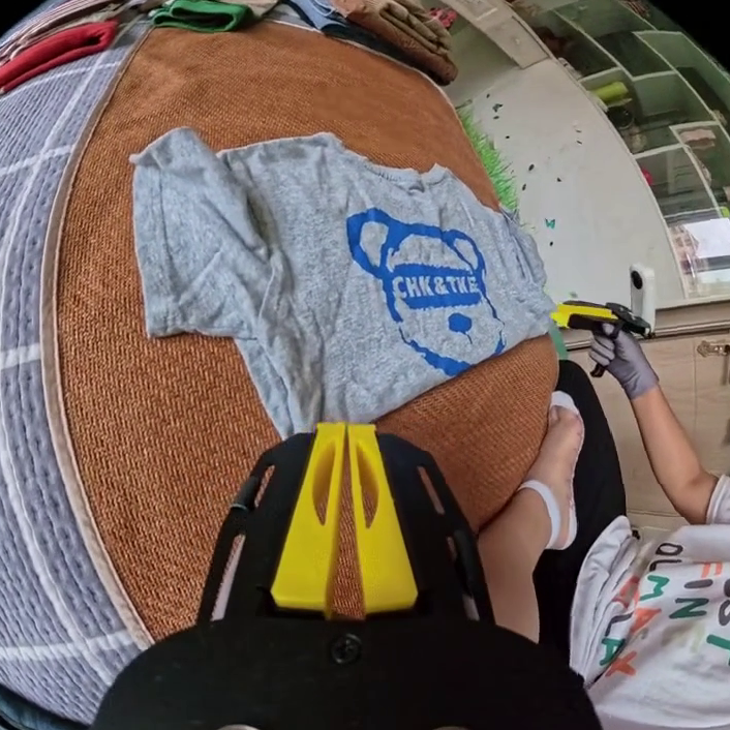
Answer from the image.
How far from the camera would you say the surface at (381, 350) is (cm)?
36.9 centimetres
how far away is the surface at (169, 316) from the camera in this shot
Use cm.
23.3 centimetres
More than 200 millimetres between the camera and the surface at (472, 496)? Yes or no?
yes
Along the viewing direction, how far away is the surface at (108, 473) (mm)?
178 millimetres
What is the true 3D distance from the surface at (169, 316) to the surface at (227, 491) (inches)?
6.9 inches
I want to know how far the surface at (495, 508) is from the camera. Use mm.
451 millimetres
